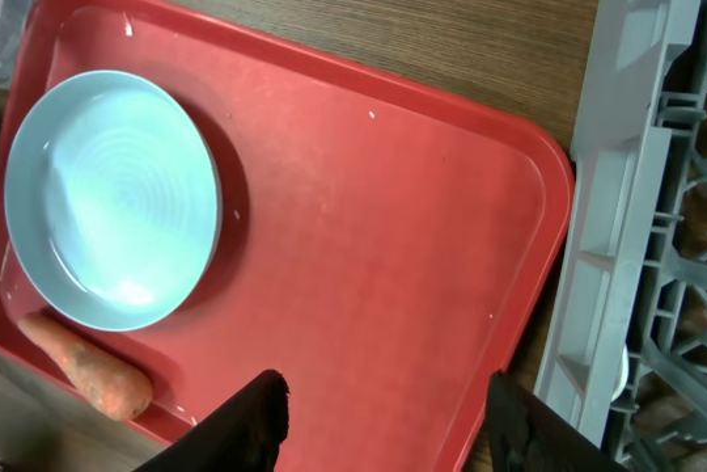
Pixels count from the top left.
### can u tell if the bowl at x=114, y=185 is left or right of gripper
left

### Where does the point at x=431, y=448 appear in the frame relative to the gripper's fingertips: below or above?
below

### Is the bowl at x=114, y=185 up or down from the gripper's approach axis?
down

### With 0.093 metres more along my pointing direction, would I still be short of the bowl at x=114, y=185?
yes

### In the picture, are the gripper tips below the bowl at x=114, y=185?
yes

